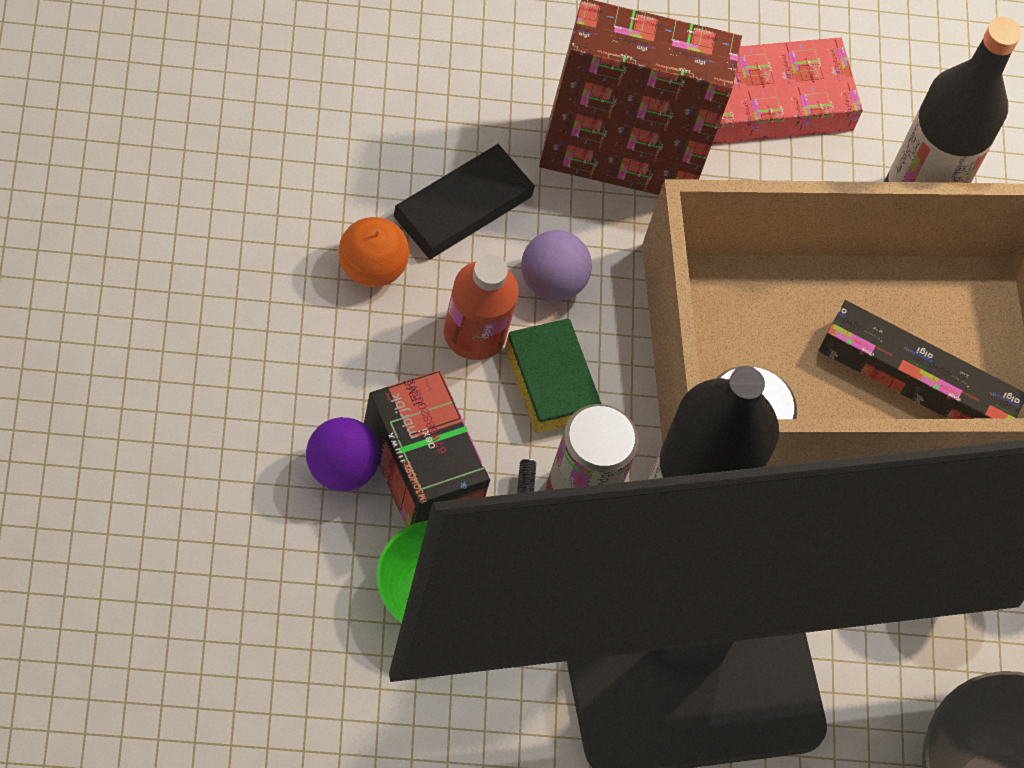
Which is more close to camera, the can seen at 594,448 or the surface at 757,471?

surface at 757,471

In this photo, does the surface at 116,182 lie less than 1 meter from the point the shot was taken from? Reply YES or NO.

NO

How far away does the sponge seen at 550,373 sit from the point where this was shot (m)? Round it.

2.5

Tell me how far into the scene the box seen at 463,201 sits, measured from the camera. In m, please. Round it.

2.6

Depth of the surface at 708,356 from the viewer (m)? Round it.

2.6

